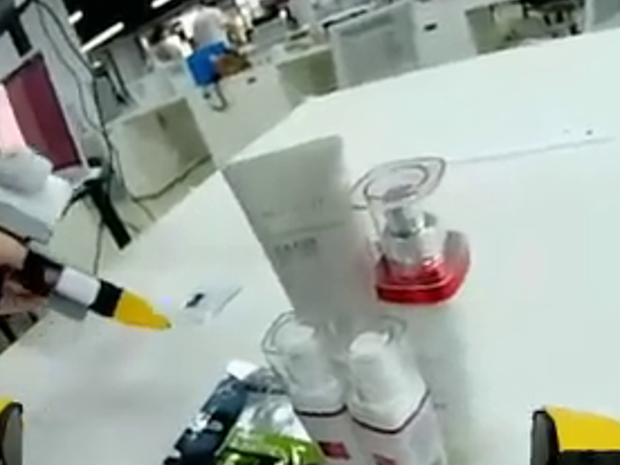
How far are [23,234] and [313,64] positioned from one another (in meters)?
2.650

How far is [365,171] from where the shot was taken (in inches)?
26.59

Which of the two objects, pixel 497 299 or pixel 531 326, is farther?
pixel 497 299

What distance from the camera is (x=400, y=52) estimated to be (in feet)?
6.535

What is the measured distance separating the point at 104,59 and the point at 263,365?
17.978 ft

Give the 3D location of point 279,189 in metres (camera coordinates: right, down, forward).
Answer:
(-0.013, -0.019, 0.210)

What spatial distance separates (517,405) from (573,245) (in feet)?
0.543

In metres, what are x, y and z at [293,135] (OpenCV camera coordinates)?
(-0.035, -0.208, 1.006)

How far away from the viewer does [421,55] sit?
223.0 centimetres

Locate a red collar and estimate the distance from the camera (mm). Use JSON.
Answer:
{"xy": [418, 281], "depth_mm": 191}

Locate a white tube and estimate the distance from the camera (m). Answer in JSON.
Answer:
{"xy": [293, 228], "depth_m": 0.216}

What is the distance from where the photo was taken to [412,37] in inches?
77.98

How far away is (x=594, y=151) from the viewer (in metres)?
0.465

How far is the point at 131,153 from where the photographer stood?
3.756 meters

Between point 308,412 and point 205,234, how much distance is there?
51.2 cm

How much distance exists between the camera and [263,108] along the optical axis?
9.391 feet

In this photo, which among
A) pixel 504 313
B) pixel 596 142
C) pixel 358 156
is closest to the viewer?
pixel 504 313

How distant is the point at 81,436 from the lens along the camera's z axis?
1.178 ft

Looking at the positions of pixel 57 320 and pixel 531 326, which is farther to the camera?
pixel 57 320
